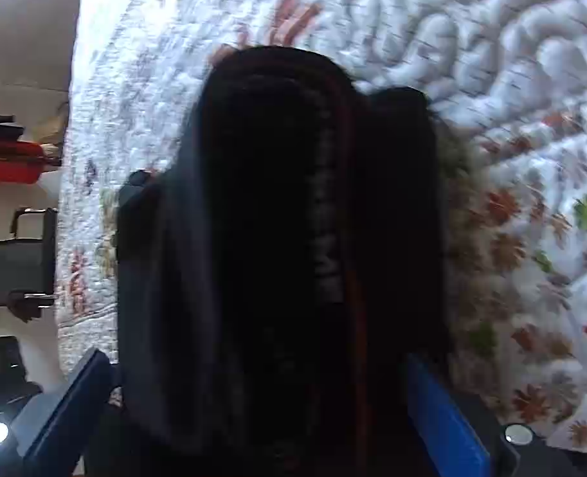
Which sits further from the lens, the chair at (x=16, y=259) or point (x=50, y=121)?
point (x=50, y=121)
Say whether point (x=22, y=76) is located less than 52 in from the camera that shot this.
no
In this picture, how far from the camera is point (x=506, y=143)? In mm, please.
~117 mm
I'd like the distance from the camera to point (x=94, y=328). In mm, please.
~584 mm
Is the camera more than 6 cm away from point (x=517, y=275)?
yes
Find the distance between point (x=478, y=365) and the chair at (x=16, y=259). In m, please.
~2.622 m
